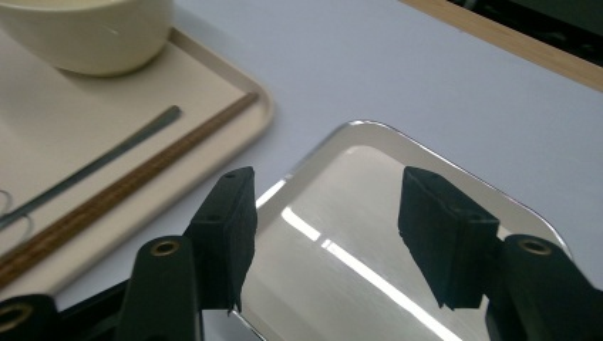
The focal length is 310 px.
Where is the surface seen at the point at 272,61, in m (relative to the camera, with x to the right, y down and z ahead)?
(-0.024, -0.095, 0.267)

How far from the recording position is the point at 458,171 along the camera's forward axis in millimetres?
200

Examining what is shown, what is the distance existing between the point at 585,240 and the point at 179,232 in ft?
0.826

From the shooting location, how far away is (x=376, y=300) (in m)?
0.162

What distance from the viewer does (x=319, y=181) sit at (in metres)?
0.201

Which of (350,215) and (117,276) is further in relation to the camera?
(350,215)

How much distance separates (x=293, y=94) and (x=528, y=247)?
20.4 centimetres

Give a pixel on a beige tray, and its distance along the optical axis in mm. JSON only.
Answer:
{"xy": [86, 149], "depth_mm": 195}

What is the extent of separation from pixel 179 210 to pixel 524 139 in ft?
0.859

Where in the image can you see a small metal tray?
(393, 213)

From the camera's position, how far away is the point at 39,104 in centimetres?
21.1

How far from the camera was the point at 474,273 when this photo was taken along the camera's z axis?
2.77 inches

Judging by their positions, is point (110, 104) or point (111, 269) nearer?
point (111, 269)

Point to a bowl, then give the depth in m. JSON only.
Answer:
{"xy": [88, 33], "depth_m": 0.184}

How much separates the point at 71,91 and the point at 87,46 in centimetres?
4.8

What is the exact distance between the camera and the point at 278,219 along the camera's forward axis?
18.3 cm

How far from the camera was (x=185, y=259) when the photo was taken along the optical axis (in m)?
0.063

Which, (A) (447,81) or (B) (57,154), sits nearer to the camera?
(B) (57,154)

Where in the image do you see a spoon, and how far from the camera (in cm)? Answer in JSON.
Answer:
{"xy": [107, 161], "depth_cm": 19.1}

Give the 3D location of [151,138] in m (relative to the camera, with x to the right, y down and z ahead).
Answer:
(-0.099, -0.022, 0.205)

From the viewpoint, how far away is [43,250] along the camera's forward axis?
6.01 inches
